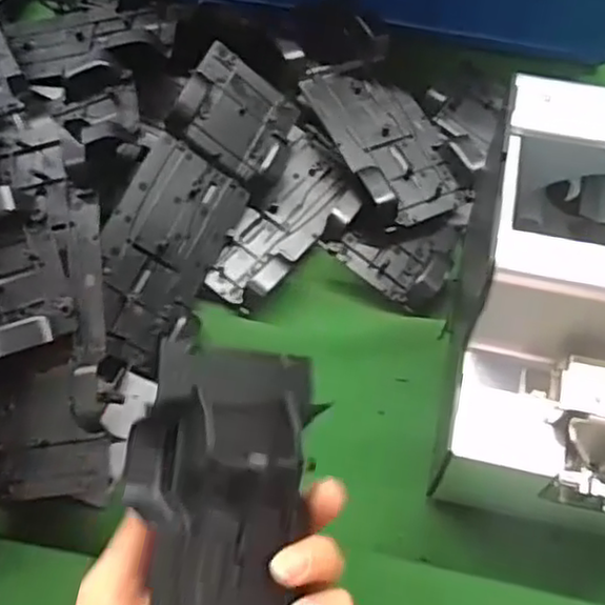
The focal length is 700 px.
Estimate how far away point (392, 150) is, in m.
0.442
